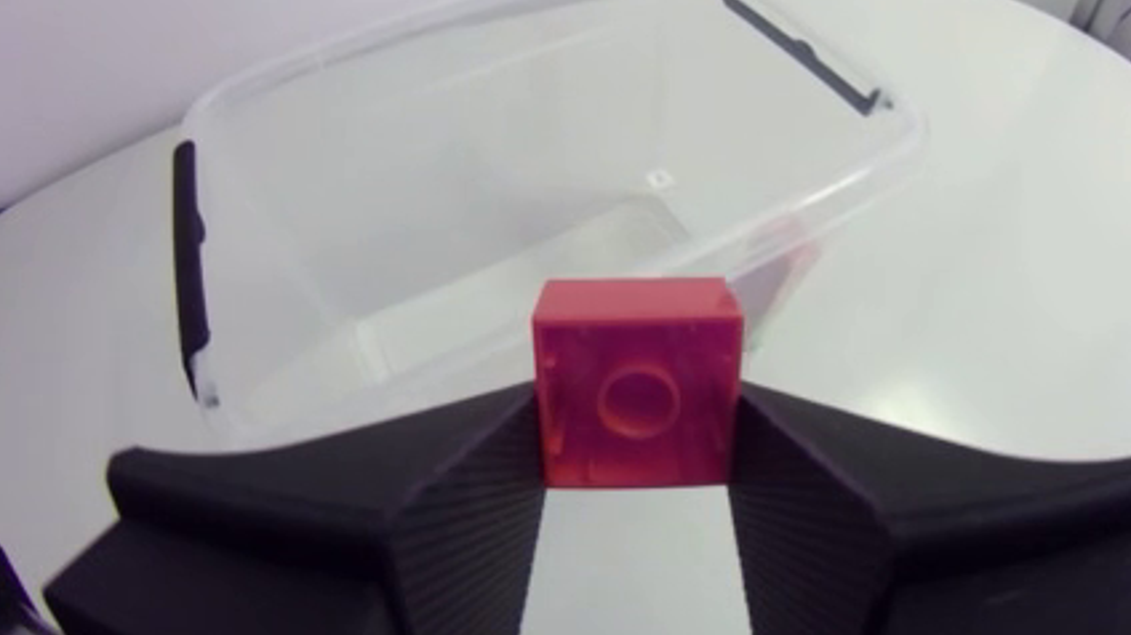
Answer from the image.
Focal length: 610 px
Q: Looking at the picture, what's the actual width of the red duplo brick? Report lengths in cm. No need to be exact.
A: Approx. 3 cm.
Q: Nearer to camera: the red duplo brick, or the open container?
A: The red duplo brick.
